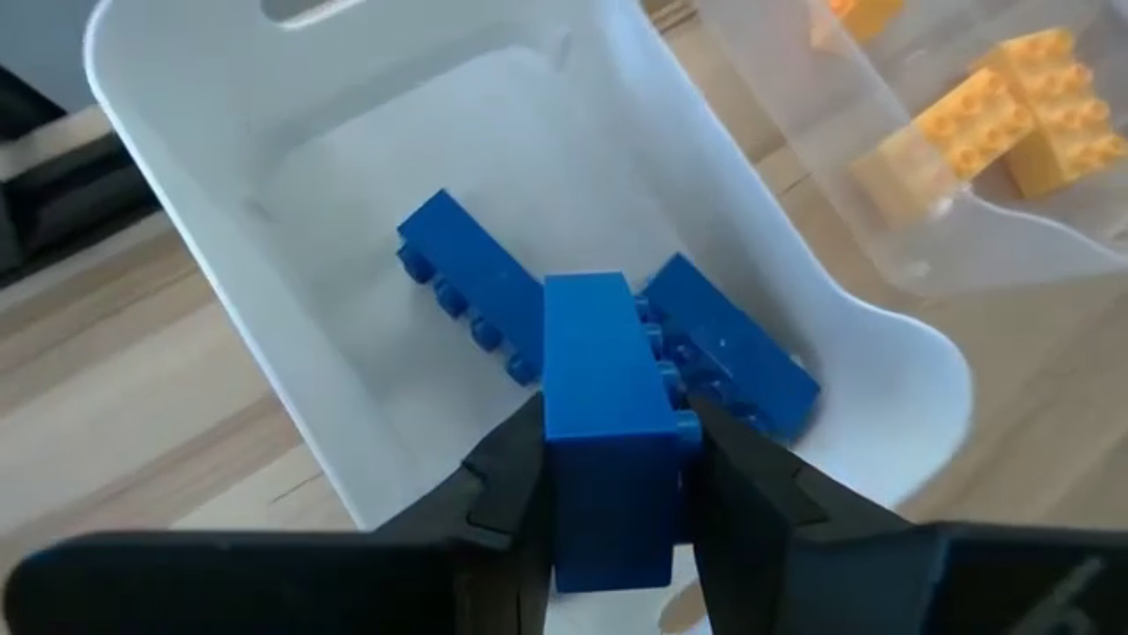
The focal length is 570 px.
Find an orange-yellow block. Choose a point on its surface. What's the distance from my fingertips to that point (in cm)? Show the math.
Where the fingertips would meet: at (621, 423), depth ≈ 11.0 cm
Orange-yellow block: at (929, 157), depth ≈ 17.7 cm
Ahead = object depth - fingertip depth = 17.7 - 11.0 = 6.7 cm
Right of the fingertips ≈ 10.3 cm
Down from the fingertips ≈ -7.1 cm
Straight-line distance = √(ahead² + right² + down²) = √(6.7² + 10.3² + (-7.1)²) = 14.2 cm
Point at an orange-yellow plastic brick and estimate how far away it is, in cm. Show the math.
Pixel: (1076, 143)
Opposite edges: (1011, 41), (1080, 178)
Size in pixels = √((1080 - 1011)² + (178 - 41)²) = 153 px
True size ≈ 6.1 cm
Depth = focal length · true size / size in pixels = 570 · 6.1 / 153 = 22.7 cm
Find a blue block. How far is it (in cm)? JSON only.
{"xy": [452, 256], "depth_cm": 17.1}
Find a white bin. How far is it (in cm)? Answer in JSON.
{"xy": [519, 103], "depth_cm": 21.6}
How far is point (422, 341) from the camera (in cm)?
19.6
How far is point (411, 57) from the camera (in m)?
0.201
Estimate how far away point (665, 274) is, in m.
0.180
